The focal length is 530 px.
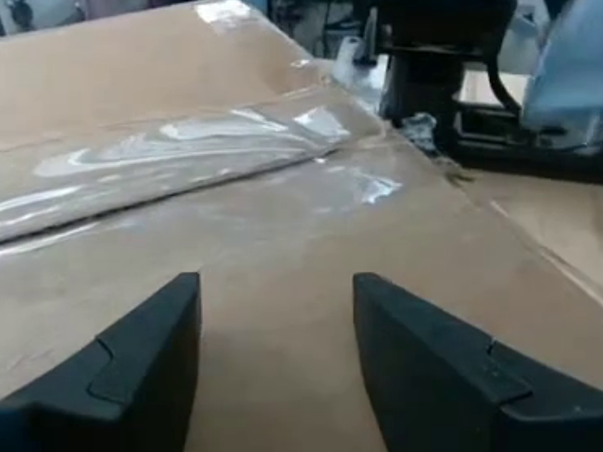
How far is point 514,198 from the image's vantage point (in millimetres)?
416

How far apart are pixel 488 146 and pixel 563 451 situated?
0.414 m

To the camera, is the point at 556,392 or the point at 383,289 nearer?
the point at 556,392

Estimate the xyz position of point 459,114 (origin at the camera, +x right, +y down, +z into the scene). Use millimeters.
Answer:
(129, -93, 455)

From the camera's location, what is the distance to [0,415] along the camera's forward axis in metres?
0.032

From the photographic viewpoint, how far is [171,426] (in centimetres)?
7.6

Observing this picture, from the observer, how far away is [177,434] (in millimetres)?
81

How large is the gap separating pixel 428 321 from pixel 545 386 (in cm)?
2.1

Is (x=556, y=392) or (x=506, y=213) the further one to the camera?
(x=506, y=213)

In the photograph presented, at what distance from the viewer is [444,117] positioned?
436mm

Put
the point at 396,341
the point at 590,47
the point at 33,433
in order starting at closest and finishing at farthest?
the point at 33,433 < the point at 396,341 < the point at 590,47

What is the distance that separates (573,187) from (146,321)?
419 mm

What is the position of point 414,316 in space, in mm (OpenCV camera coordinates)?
(17, 14, 87)

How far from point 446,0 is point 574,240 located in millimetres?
186

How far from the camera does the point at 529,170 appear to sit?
0.436 m

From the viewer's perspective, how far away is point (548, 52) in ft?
0.665

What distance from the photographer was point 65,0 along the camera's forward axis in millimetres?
2735

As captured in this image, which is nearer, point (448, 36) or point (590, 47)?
point (590, 47)

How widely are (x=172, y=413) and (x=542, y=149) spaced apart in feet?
1.365

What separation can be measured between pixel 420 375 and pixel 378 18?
35.9cm

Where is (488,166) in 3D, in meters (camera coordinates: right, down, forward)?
(0.147, -0.048, 0.441)

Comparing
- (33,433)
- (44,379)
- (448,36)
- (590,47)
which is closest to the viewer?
(33,433)

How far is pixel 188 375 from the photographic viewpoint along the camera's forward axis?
0.288 feet
